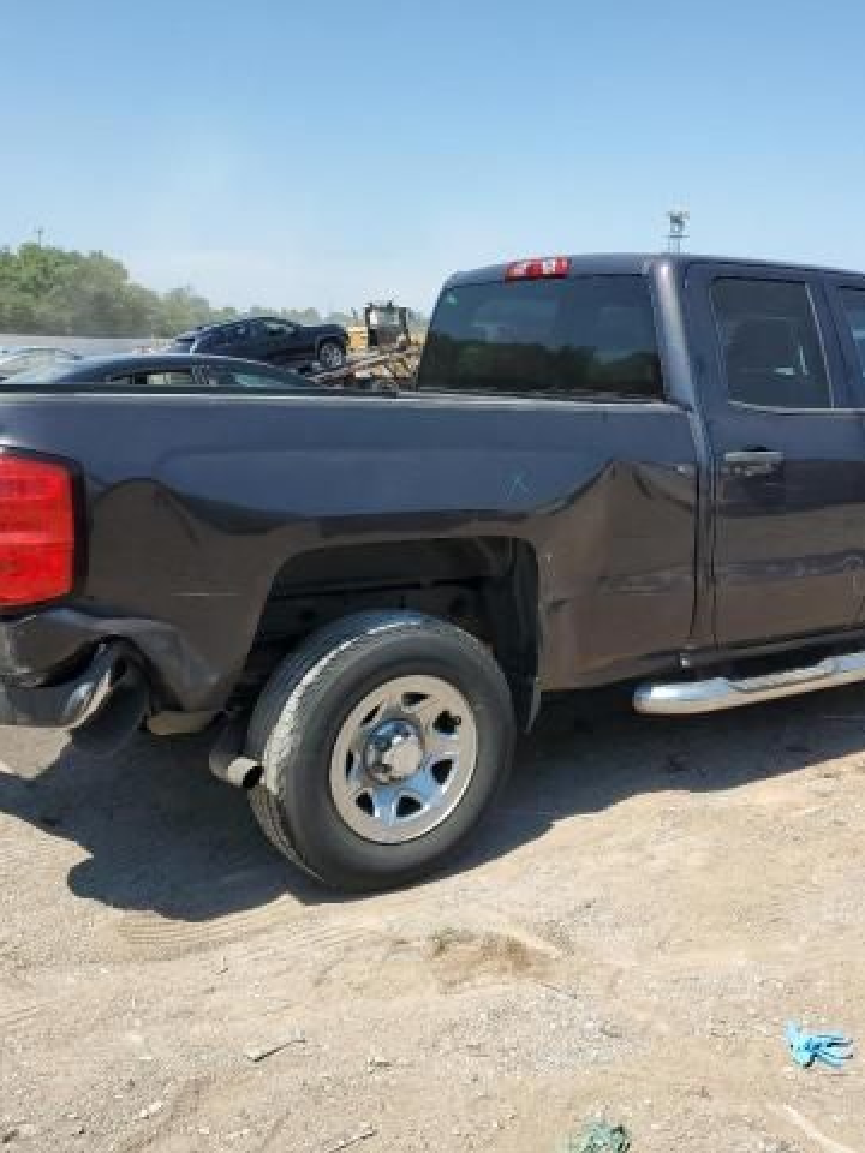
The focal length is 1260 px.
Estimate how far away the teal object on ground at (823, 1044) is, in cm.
308.6
